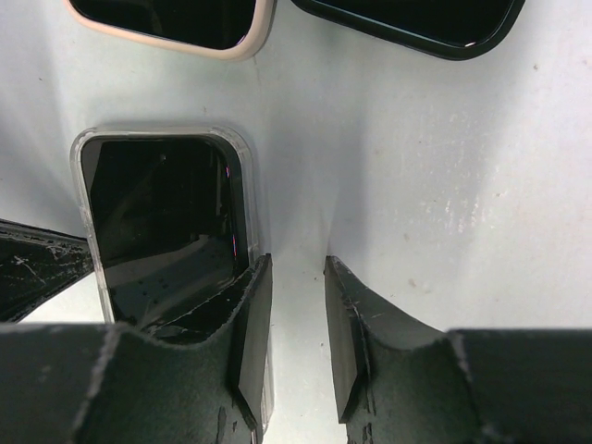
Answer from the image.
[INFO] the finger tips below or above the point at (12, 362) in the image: Above
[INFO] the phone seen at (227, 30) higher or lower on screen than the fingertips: Higher
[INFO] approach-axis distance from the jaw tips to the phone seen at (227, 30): 46 millimeters
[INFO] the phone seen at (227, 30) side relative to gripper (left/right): Left
